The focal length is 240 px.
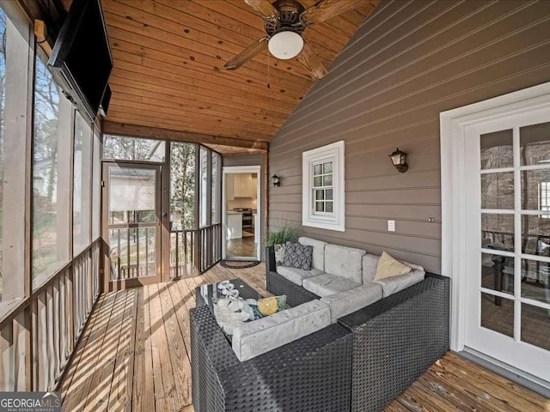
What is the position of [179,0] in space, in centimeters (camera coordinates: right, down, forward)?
(-100, -216, 250)

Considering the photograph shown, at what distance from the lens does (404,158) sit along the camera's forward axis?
2670mm

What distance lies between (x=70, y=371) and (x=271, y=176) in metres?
4.31

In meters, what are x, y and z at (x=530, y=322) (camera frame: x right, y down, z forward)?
(2.07, 0.95, 1.94)

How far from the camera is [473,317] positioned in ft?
7.47

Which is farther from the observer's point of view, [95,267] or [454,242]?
[95,267]

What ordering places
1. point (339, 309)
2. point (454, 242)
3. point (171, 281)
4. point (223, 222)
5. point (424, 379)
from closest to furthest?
point (339, 309)
point (424, 379)
point (454, 242)
point (171, 281)
point (223, 222)

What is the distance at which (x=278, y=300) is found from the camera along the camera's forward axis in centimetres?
176

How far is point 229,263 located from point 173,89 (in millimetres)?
3655

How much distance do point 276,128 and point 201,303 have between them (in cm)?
386

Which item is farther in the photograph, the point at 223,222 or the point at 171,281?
the point at 223,222

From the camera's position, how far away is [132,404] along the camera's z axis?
1751mm

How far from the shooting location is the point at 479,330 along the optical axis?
2.23 meters

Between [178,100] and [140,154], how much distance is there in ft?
3.78

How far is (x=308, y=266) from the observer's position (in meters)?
3.62

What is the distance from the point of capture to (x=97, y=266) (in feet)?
12.1

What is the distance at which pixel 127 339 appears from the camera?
2553 millimetres

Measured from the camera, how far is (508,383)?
1893 millimetres

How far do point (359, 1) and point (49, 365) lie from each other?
3534mm

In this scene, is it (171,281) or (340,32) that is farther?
(171,281)

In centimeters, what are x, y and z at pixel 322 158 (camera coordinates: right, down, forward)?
(80, -80, 401)

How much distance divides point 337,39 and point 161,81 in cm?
256

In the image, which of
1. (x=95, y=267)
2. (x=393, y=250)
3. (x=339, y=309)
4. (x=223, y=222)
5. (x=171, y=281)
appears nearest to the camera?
(x=339, y=309)
